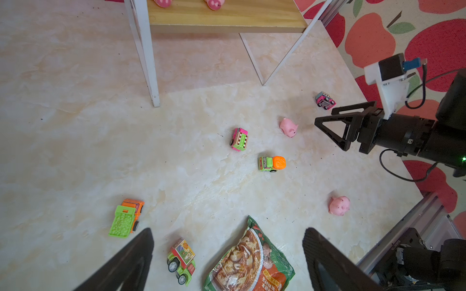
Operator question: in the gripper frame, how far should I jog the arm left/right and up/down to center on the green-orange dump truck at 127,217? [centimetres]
14.4 cm to the left, then 10.8 cm down
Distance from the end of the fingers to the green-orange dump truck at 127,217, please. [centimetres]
20.8 cm
